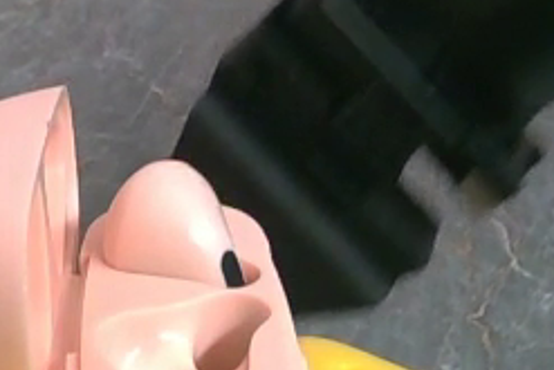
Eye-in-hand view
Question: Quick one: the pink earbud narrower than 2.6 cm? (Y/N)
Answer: Y.

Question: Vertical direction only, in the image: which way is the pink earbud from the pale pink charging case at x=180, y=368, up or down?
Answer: Up.

